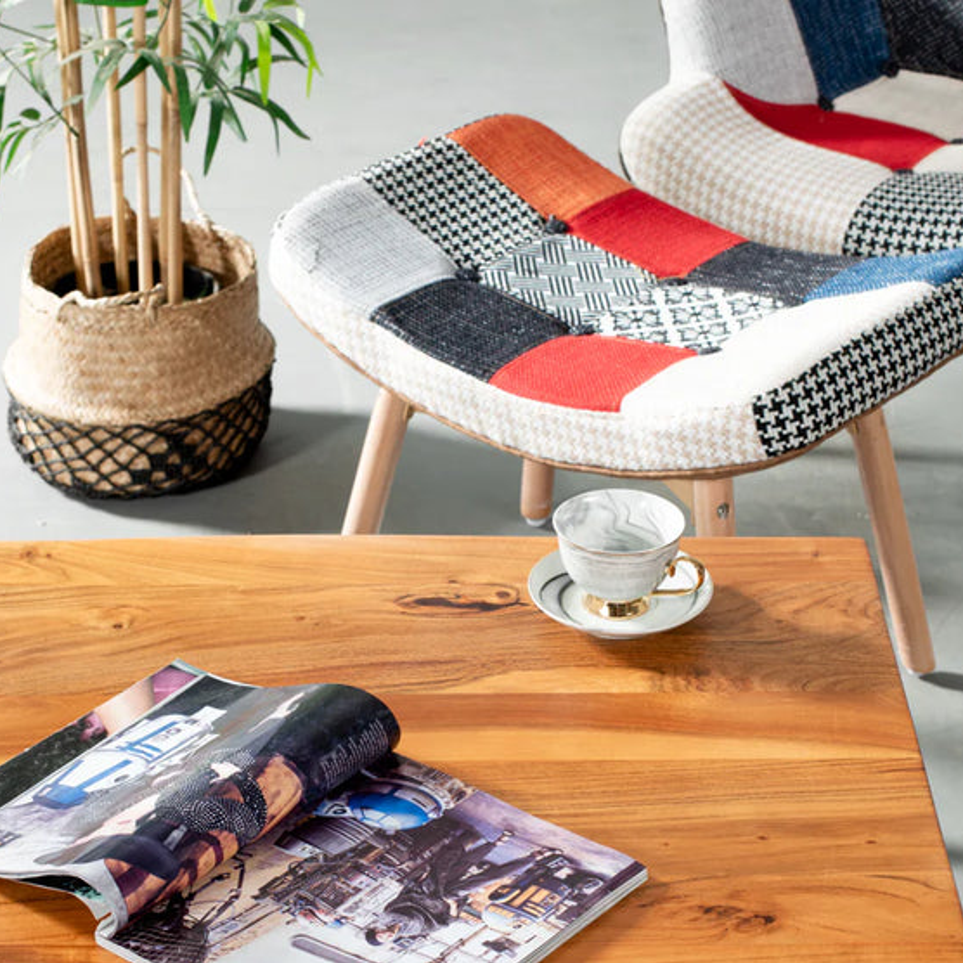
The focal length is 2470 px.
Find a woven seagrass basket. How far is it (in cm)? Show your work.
Pixel: (139, 374)
Opposite edges: (7, 416), (271, 336)
Size in pixels = sqrt((271 - 7)**2 + (416 - 336)**2) = 276 px
Real size ~ 29.4 cm
Distance = focal length * real size / size in pixels = 2470 * 29.4 / 276 = 263.1 cm
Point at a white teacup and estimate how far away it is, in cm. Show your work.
Pixel: (620, 548)
Opposite edges: (558, 508), (693, 591)
Size in pixels = sqrt((693 - 558)**2 + (591 - 508)**2) = 158 px
Real size ~ 11.4 cm
Distance = focal length * real size / size in pixels = 2470 * 11.4 / 158 = 178.2 cm
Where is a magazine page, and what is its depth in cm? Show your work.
Pixel: (380, 917)
Opposite edges: (120, 953), (639, 865)
Size in pixels = sqrt((639 - 120)**2 + (953 - 865)**2) = 526 px
Real size ~ 31.9 cm
Distance = focal length * real size / size in pixels = 2470 * 31.9 / 526 = 149.8 cm
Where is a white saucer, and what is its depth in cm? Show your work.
Pixel: (586, 620)
Opposite edges: (527, 591), (702, 608)
Size in pixels = sqrt((702 - 527)**2 + (608 - 591)**2) = 176 px
Real size ~ 12.7 cm
Distance = focal length * real size / size in pixels = 2470 * 12.7 / 176 = 178.2 cm
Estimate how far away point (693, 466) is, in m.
2.07
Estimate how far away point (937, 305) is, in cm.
216.2
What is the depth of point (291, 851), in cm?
155.7
